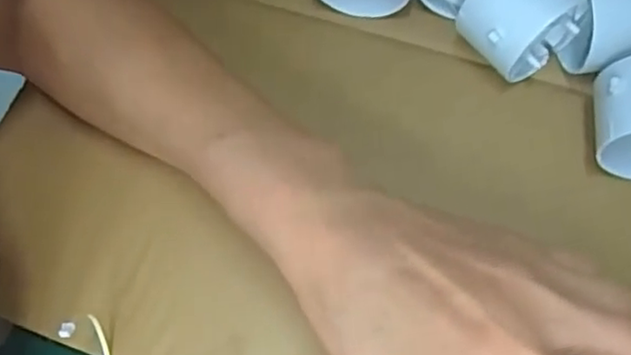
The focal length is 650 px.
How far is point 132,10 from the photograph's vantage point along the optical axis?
27.6 centimetres

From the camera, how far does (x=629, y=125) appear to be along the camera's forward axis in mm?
247

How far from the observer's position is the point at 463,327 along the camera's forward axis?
0.637ft

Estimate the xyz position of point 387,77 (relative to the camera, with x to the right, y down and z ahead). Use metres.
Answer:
(0.035, -0.049, 0.313)

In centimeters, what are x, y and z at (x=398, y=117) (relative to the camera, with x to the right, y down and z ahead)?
(4.0, -2.9, 30.8)

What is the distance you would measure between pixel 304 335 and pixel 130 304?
7.6 cm

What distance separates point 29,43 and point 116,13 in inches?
1.56

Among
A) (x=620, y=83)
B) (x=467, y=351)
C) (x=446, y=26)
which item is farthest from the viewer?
(x=446, y=26)

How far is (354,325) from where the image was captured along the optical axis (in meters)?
0.206

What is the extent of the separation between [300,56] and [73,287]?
0.149m

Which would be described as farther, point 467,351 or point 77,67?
point 77,67

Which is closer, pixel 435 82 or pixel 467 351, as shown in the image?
pixel 467 351

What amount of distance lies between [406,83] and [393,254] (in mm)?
124

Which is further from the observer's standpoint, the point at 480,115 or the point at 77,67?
the point at 480,115

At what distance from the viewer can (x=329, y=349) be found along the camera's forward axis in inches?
8.38

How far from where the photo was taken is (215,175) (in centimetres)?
23.7

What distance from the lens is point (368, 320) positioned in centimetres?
20.4

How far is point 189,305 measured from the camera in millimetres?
279

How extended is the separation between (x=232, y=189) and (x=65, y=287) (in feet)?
0.345

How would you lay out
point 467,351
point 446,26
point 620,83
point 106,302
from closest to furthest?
point 467,351 < point 620,83 < point 106,302 < point 446,26

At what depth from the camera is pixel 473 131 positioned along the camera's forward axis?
0.302 metres

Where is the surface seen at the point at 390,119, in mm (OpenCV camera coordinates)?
(36, -28, 309)

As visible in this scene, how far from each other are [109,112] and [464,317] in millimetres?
162
